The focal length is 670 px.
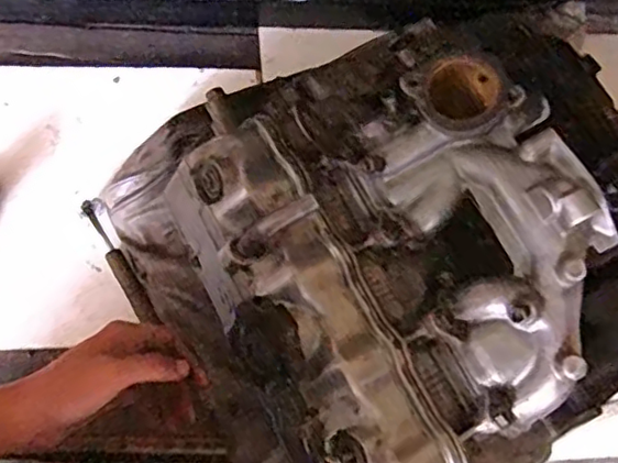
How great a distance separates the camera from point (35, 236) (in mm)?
746

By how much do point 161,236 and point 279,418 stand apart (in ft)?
1.01

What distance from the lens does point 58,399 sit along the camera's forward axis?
44.2 cm

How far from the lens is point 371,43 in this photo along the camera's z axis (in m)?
0.87

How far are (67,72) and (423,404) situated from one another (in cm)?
60.9

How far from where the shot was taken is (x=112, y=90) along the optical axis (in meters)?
0.82

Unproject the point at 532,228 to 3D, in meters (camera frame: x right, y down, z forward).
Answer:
(0.157, -0.003, 0.487)

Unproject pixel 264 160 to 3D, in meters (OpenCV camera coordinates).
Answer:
(-0.034, -0.054, 0.504)

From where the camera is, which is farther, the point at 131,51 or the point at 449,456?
the point at 131,51

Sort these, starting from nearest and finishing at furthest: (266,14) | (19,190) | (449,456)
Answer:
(449,456)
(19,190)
(266,14)

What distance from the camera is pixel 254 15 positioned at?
866 mm

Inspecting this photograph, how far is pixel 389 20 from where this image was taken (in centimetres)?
86.4

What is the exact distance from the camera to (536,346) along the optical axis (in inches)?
18.33

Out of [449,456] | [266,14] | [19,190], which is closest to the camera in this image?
[449,456]

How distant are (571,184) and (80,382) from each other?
0.35 meters

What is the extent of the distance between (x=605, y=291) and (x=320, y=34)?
18.83 inches

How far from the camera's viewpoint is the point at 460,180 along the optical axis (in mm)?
496

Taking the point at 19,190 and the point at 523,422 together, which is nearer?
the point at 523,422

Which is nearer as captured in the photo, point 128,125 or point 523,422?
point 523,422

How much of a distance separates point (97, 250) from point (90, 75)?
0.772ft

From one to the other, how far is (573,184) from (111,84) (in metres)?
0.58

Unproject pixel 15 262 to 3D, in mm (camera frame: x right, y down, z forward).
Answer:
(-331, 35, 736)

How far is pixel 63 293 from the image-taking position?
29.17 inches
